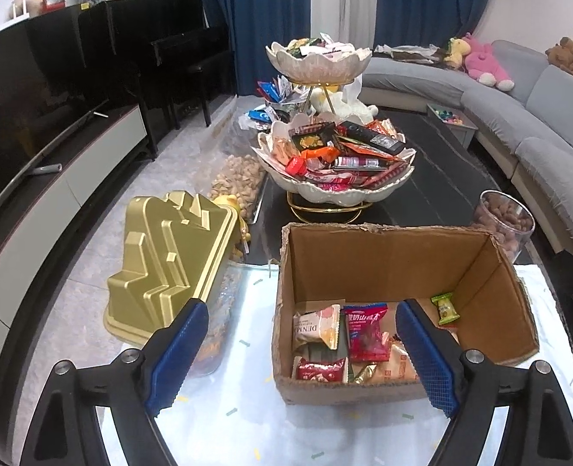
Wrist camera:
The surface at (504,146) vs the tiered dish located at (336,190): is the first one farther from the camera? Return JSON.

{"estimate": true}

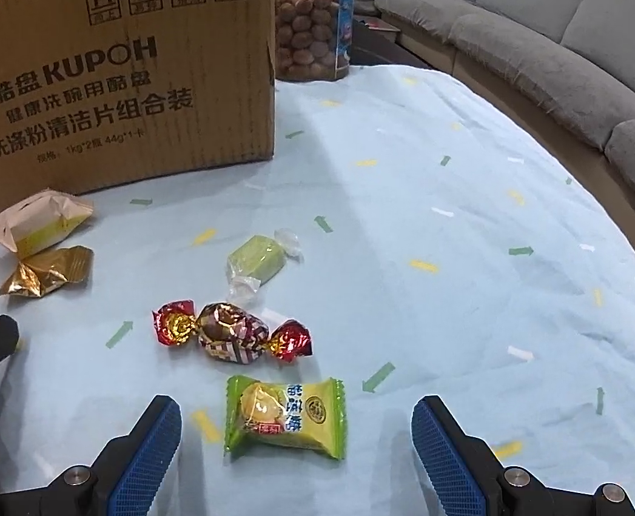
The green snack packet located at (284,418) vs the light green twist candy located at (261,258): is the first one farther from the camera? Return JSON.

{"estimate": false}

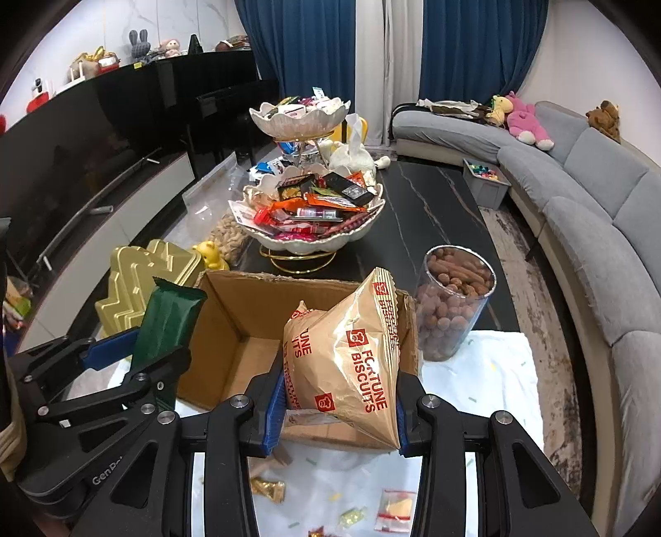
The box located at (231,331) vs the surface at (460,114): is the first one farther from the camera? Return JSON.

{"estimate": false}

